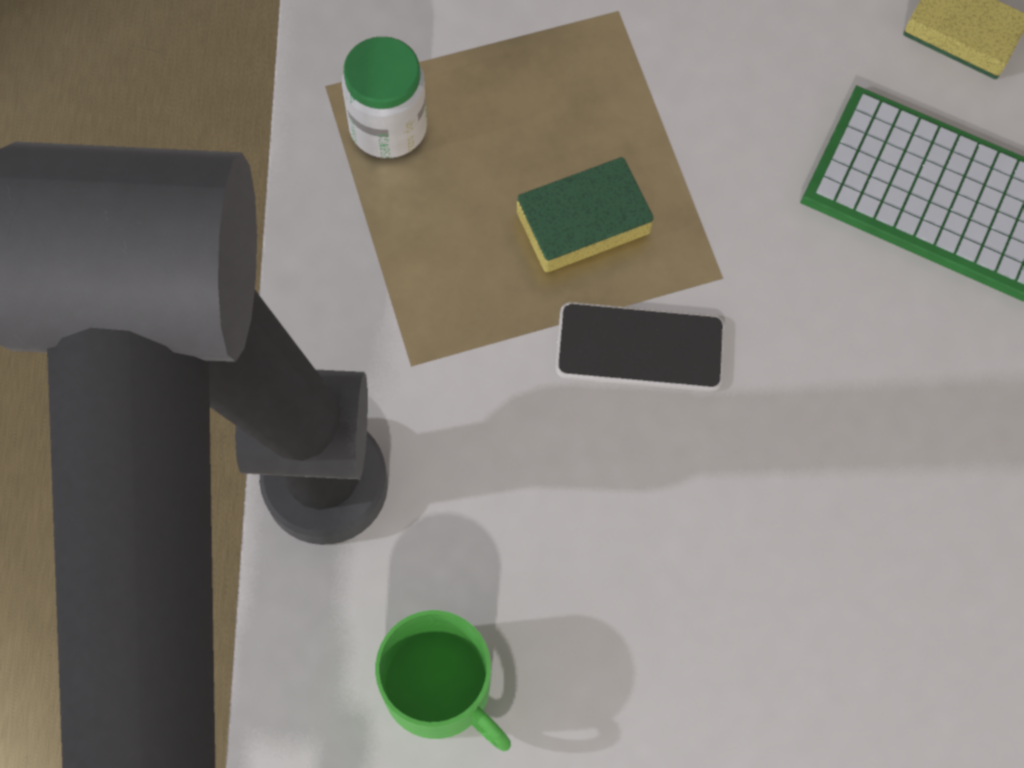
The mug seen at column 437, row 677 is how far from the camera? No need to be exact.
The distance from the camera to the mug seen at column 437, row 677 comes out to 116 centimeters.
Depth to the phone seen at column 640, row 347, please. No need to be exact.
The depth at the phone seen at column 640, row 347 is 126 centimeters.
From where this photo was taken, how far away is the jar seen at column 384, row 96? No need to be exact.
The jar seen at column 384, row 96 lies at roughly 123 centimeters from the camera.
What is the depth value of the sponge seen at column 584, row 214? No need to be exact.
Seen from the camera, the sponge seen at column 584, row 214 lies at a depth of 127 centimeters.
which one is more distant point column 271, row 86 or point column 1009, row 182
Given point column 271, row 86 and point column 1009, row 182, the farther one from the lens is point column 271, row 86.
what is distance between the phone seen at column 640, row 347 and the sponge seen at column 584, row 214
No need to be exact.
Going straight from the phone seen at column 640, row 347 to the sponge seen at column 584, row 214 covers 13 centimeters.
